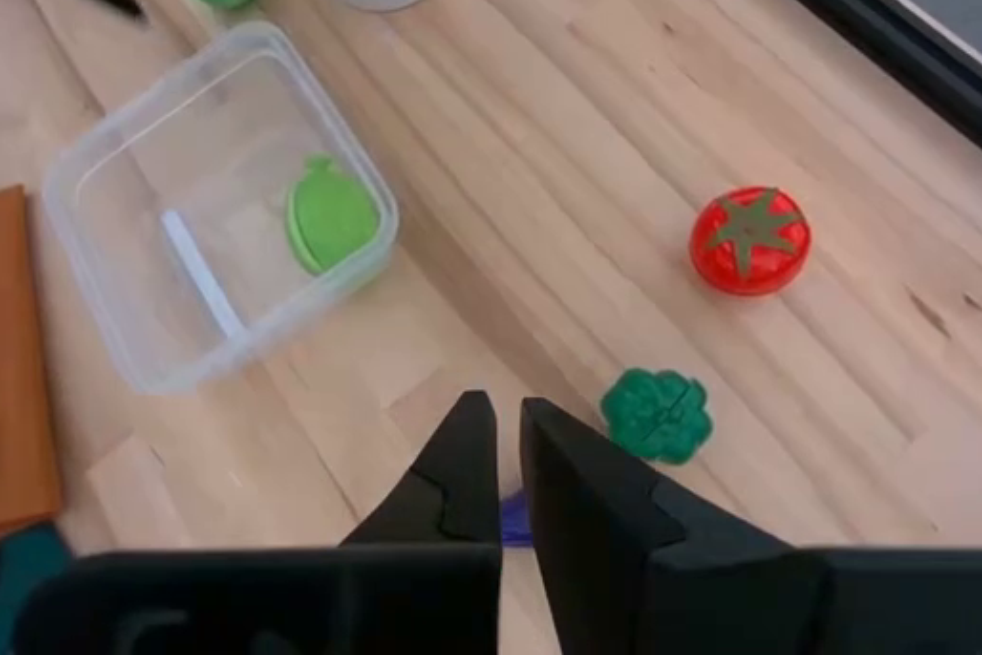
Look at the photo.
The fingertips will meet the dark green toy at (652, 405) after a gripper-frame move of 8.7 centimeters right, 8.1 centimeters down and 15.6 centimeters forward.
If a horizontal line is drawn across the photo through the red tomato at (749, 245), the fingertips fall below it.
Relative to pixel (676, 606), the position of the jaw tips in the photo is higher.
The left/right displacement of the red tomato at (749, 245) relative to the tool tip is 13.9 centimeters right.
